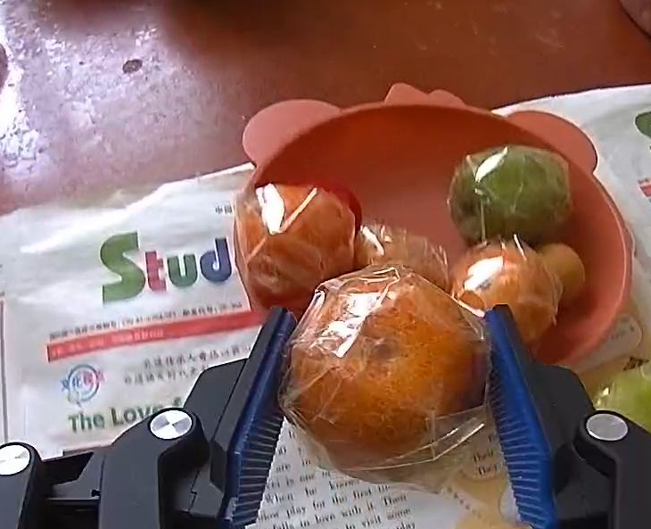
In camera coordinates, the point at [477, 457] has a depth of 7.3 inches.
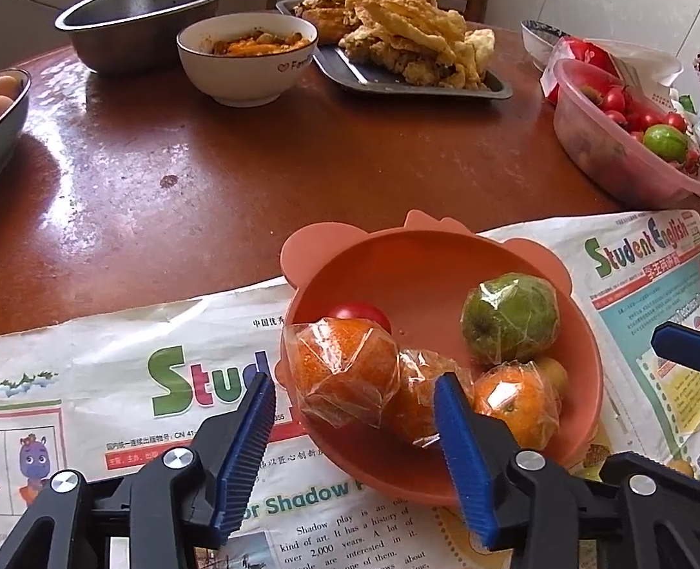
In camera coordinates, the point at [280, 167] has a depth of 10.1 inches.
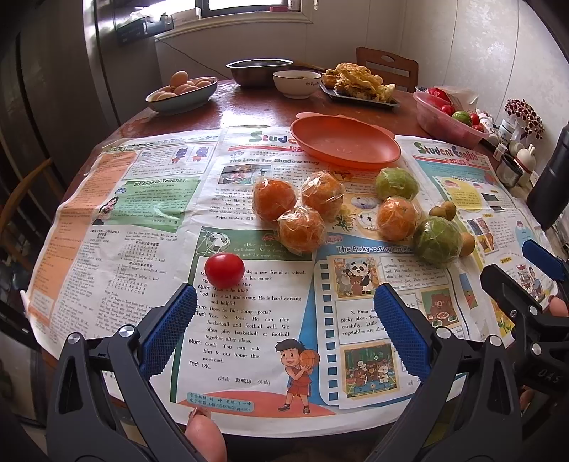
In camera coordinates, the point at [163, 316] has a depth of 3.0 inches.
